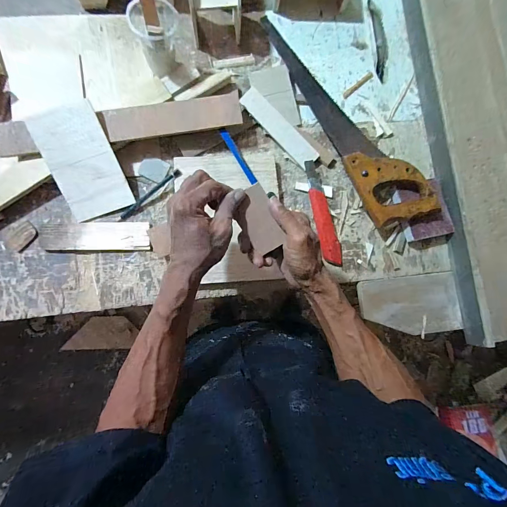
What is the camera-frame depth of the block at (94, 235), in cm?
45.3
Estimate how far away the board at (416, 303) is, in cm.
48.6
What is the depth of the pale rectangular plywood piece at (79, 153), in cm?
43.3
